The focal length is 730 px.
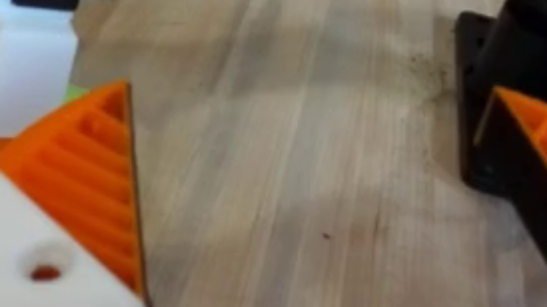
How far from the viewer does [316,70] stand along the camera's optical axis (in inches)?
19.90

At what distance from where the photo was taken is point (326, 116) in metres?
0.469

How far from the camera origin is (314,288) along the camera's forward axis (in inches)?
14.36

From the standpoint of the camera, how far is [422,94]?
51.2 cm

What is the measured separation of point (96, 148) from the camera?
146 mm

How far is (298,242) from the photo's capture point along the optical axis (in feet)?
1.260

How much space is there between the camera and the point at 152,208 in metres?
0.375

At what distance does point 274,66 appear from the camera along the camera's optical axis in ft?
1.627

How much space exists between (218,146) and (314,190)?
5.9 cm

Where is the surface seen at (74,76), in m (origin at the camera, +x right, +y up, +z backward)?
(-0.123, 0.047, -0.437)

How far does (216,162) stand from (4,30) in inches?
6.84

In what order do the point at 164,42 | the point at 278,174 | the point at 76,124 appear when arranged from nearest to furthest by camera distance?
the point at 76,124 < the point at 278,174 < the point at 164,42

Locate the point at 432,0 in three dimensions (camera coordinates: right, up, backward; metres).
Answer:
(0.129, 0.127, -0.621)

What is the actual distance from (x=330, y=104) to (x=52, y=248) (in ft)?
1.242

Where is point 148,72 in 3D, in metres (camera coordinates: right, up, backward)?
(-0.080, 0.052, -0.459)

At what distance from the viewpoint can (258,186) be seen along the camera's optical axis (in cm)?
40.6

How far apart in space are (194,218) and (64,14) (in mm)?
138

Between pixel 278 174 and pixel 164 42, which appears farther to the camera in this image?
pixel 164 42

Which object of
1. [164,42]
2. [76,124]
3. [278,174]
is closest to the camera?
[76,124]

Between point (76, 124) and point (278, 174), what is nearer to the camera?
point (76, 124)

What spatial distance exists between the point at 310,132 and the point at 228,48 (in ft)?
0.300

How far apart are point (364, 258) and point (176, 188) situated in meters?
0.102
